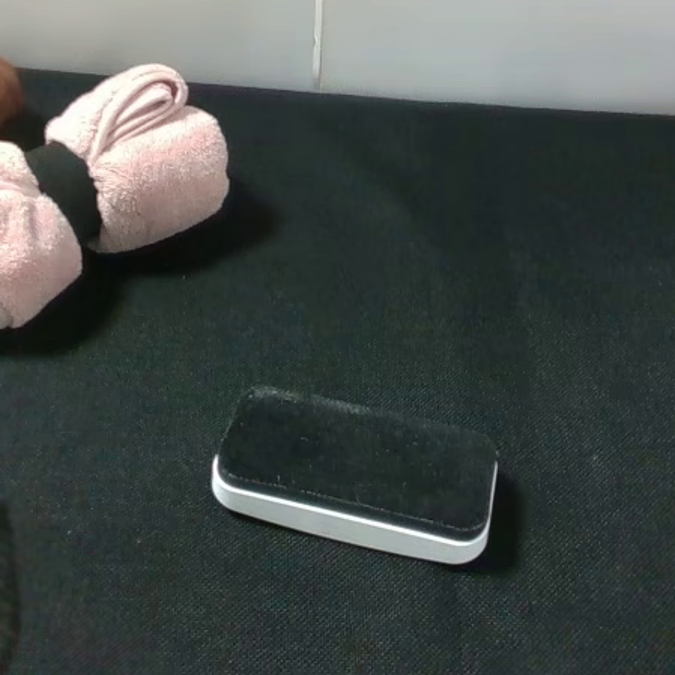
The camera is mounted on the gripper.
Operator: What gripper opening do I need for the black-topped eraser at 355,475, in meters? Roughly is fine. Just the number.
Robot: 0.06
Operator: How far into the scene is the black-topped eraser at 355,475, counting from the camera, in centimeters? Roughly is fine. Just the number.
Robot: 41
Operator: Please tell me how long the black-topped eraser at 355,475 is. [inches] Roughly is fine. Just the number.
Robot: 5
